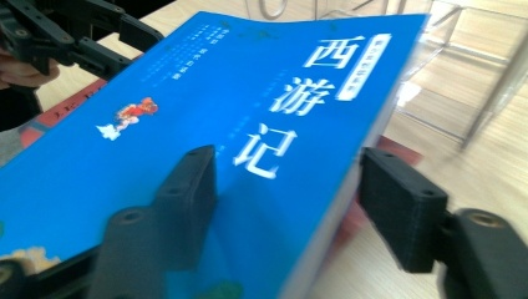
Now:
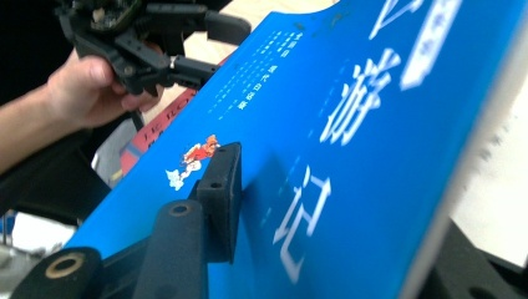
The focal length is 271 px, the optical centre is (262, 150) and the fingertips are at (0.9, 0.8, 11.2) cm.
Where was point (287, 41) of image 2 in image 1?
[215, 33]
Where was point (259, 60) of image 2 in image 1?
[190, 44]
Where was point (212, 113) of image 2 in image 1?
[145, 82]
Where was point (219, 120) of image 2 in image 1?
[154, 86]
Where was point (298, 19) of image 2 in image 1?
[223, 18]
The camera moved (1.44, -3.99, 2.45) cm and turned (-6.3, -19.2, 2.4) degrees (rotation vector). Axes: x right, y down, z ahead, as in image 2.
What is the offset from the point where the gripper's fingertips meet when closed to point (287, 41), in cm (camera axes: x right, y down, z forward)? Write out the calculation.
Same point in image 1: (215, 33)
Lens distortion: small
Without the rotation = (215, 33) rotated by (6.3, 19.2, -2.4) degrees = (301, -4)
Shift in y = -4 − 41 = -45 px
Pixels from centre = -4 − 150 = -154 px
Depth = (focal length × move down − pixels from centre × move ahead) / shift = (271 × (-3.99) − (-154) × 2.45) / (-45) = (-1081.29 − (-377.3)) / (-45) = -703.99 / (-45) = 15.6 cm
Right of the camera = (x − centre x) × depth / focal length = (287 − 262) × 15.6 / 271 = 1.4 cm
Down from the camera = (y − centre y) × depth / focal length = (41 − 150) × 15.6 / 271 = -6.3 cm
Offset = (right, down, depth) − fingertips = (1.4, -6.3, 15.6) − (0.9, 0.8, 11.2) = (0.5, -7.1, 4.4) cm
Between the fingers? no
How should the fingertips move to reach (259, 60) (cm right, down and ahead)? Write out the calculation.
Same point in image 1: (190, 44)
Lens distortion: small
Without the rotation = (190, 44) rotated by (6.3, 19.2, -2.4) degrees = (276, 14)
Shift in y = 14 − 60 = -46 px
Pixels from centre = 14 − 150 = -136 px
Depth = (focal length × move down − pixels from centre × move ahead) / shift = (271 × (-3.99) − (-136) × 2.45) / (-46) = (-1081.29 − (-333.2)) / (-46) = -748.09 / (-46) = 16.3 cm
Right of the camera = (x − centre x) × depth / focal length = (259 − 262) × 16.3 / 271 = -0.2 cm
Down from the camera = (y − centre y) × depth / focal length = (60 − 150) × 16.3 / 271 = -5.4 cm
Offset = (right, down, depth) − fingertips = (-0.2, -5.4, 16.3) − (0.9, 0.8, 11.2) = (-1.1, -6.2, 5.1) cm
Between the fingers? no
